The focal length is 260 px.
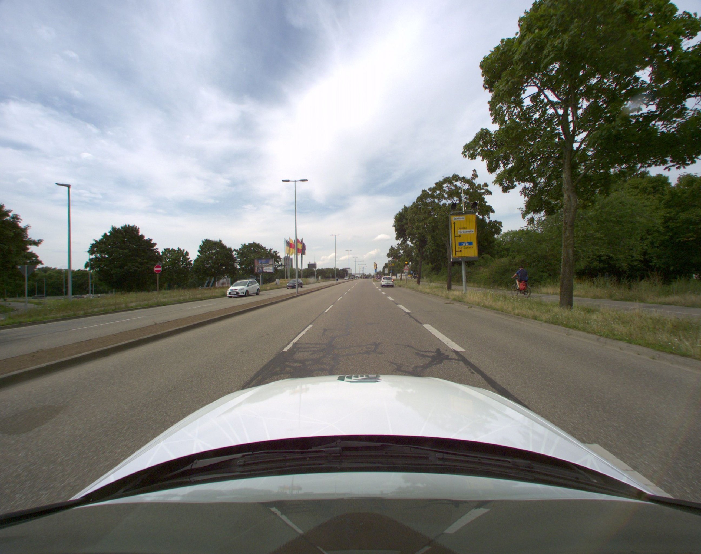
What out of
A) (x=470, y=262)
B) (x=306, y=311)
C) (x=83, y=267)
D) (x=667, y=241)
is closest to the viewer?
(x=306, y=311)

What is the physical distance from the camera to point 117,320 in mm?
11696

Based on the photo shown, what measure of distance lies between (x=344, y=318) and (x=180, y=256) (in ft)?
252

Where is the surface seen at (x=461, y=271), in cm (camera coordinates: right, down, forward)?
(1502, -52, 3713)

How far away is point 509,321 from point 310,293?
1822 centimetres

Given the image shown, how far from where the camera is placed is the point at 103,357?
5.24m

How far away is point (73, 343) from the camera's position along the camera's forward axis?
7.00m

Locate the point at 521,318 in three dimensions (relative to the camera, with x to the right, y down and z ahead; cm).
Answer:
(556, 143, 879)

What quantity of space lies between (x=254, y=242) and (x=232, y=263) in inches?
327

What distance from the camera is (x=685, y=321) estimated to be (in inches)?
252

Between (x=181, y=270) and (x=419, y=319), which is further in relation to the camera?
(x=181, y=270)

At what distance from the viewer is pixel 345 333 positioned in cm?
724

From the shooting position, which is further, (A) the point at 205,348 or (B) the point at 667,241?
(B) the point at 667,241

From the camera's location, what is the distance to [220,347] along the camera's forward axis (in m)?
5.95

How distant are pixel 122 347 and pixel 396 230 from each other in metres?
28.7

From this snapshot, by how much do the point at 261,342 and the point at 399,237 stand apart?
2858 centimetres

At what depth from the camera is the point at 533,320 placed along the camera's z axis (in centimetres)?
824

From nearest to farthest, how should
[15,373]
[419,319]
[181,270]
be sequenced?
[15,373] → [419,319] → [181,270]

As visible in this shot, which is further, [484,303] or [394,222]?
[394,222]

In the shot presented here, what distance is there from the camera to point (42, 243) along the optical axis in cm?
2685

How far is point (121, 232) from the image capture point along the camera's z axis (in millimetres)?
52826

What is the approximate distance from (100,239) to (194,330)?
63856 millimetres

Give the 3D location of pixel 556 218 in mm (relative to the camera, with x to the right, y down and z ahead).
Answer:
(14415, -3985, 18779)
